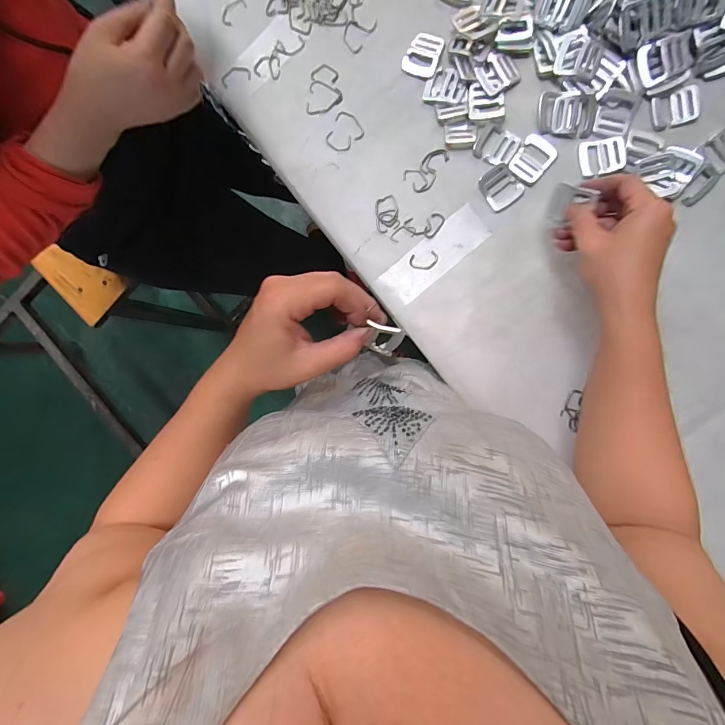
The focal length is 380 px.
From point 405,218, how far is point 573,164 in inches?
7.34

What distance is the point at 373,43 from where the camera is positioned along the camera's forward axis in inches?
16.80

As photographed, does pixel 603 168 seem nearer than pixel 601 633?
No

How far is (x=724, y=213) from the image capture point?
39.2cm

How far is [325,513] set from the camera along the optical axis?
206 millimetres

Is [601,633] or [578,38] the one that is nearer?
[601,633]

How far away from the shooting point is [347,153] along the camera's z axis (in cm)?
43.9

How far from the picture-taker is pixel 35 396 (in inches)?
62.19

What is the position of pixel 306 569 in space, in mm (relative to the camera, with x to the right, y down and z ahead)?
(-27, 100, 183)

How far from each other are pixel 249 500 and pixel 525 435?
17.1 cm

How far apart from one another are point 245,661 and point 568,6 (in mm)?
596

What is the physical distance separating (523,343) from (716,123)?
0.293 meters

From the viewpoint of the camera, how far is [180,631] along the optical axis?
152 mm

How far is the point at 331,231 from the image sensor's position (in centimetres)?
44.6

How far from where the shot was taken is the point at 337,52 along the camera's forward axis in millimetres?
434

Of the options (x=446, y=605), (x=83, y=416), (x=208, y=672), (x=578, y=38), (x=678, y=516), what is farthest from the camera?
(x=83, y=416)

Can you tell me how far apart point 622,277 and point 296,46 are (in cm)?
43.6

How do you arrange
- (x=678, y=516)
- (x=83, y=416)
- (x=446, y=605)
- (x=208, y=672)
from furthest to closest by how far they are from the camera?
(x=83, y=416)
(x=678, y=516)
(x=446, y=605)
(x=208, y=672)

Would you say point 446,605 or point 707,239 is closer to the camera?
point 446,605

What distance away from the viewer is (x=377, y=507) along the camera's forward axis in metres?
0.211

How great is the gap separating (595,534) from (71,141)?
48.8 cm

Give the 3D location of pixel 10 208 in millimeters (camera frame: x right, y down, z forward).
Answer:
(-320, -140, 343)

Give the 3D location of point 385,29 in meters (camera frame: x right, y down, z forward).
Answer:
(0.026, -0.374, 0.423)
